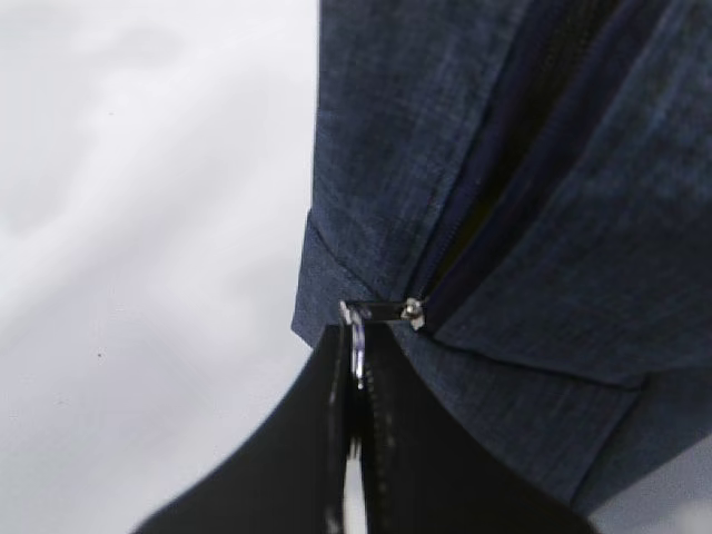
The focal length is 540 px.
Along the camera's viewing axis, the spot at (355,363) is 103 millimeters out.
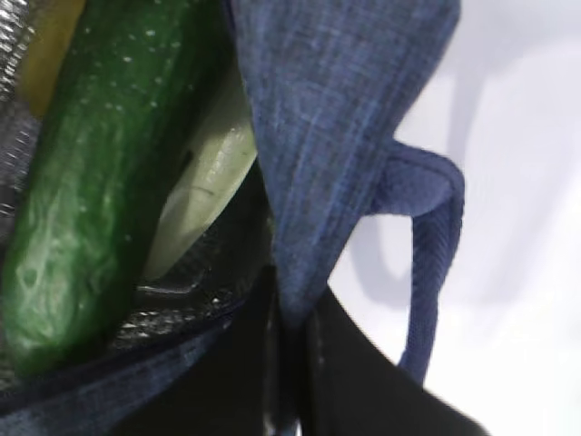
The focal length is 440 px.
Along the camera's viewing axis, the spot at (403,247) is 192 millimeters out.
